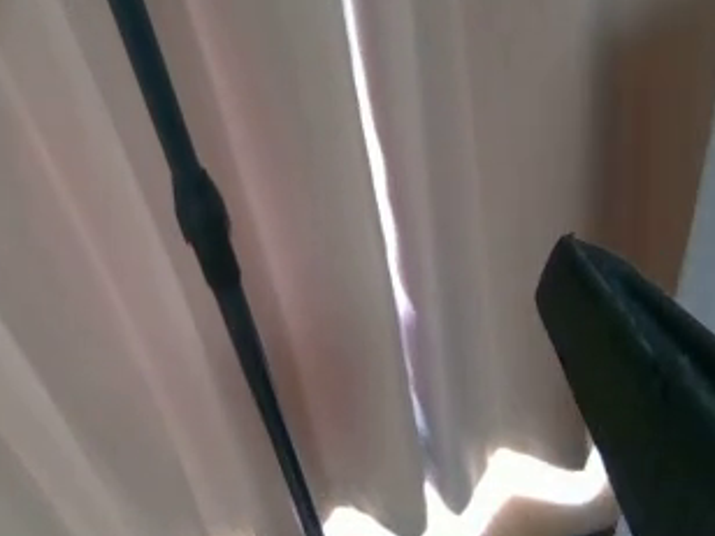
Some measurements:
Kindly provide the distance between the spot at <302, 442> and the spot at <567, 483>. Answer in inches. approximately 17.1 inches
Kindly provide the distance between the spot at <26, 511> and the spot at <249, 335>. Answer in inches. approximately 22.3 inches
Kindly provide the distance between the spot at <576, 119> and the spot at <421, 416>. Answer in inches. approximately 16.4 inches
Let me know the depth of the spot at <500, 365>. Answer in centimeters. approximately 96.3 centimeters
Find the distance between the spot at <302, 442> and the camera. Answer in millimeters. approximately 1014 millimeters
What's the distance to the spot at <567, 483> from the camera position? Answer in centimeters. approximately 120.0 centimeters
